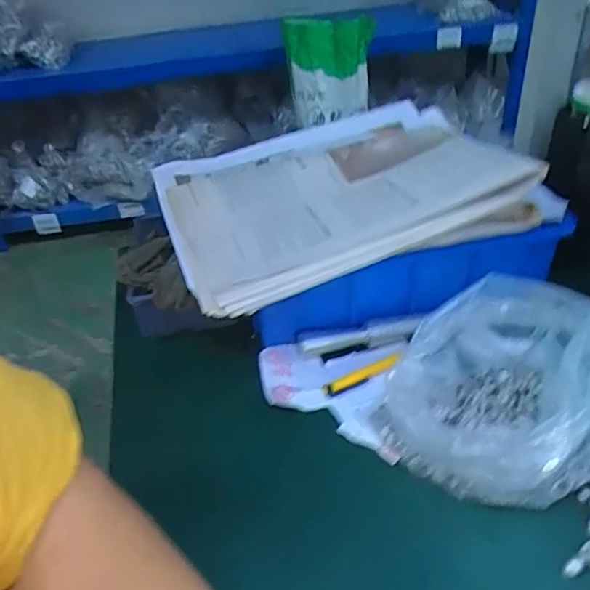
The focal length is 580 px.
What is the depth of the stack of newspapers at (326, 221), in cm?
54.6
